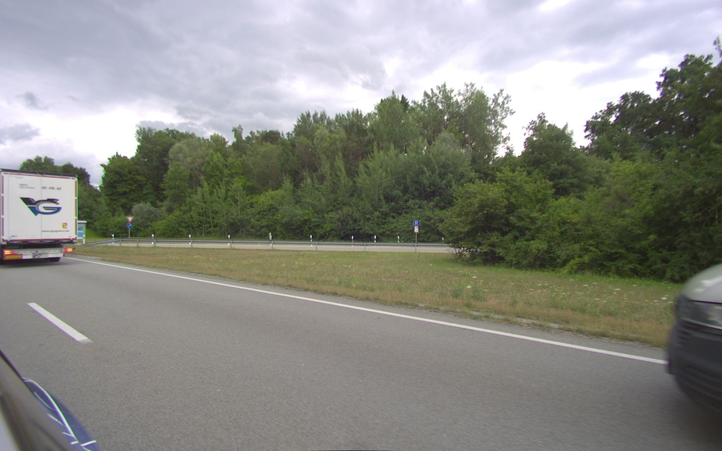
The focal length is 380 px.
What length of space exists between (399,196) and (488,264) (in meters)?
24.7

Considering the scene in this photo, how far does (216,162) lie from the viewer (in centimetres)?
6739

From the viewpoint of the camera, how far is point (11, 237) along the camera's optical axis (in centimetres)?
1383

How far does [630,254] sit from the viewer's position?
14.6 metres

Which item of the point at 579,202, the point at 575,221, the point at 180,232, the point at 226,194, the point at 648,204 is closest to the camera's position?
the point at 648,204

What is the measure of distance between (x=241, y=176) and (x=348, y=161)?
73.0 ft

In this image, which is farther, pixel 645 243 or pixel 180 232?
pixel 180 232

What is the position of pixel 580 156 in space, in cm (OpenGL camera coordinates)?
(2394, 700, -4000)

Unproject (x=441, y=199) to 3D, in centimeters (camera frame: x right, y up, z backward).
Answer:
(1001, 282, -4362)

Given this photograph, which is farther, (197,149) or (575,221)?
(197,149)

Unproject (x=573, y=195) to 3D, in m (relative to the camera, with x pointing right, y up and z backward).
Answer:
(11.20, 1.44, -19.25)

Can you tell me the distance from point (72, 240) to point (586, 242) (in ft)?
70.3

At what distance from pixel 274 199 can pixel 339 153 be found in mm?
11528

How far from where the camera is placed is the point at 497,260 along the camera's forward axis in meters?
19.2

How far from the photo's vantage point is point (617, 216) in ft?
57.3

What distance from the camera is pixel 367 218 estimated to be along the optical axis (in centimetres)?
4328

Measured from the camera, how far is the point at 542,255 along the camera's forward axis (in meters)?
16.7

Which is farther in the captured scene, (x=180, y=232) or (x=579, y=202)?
(x=180, y=232)

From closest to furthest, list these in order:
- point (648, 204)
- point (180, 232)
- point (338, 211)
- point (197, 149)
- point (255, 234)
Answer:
1. point (648, 204)
2. point (338, 211)
3. point (255, 234)
4. point (180, 232)
5. point (197, 149)

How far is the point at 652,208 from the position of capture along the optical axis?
44.0 ft

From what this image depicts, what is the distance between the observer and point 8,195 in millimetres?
13620

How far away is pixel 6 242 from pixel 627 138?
63.5 m

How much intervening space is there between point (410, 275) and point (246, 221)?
44.8 metres
